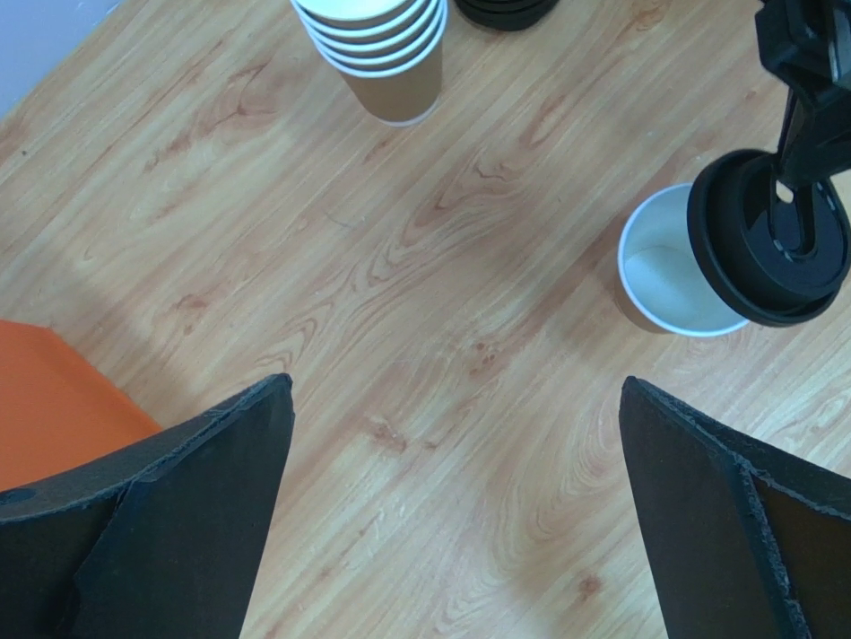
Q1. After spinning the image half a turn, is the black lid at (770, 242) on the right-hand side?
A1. no

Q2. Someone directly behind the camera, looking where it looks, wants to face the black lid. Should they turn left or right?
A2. right

